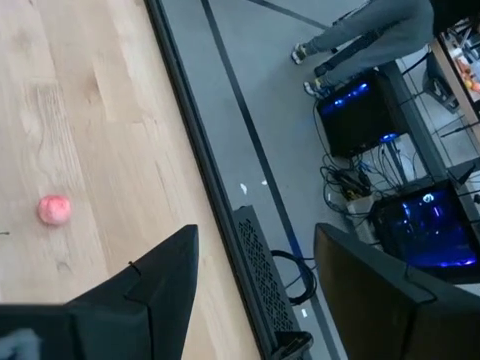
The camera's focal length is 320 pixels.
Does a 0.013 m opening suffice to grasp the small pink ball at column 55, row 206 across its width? No.
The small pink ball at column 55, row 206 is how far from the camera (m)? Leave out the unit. 0.308
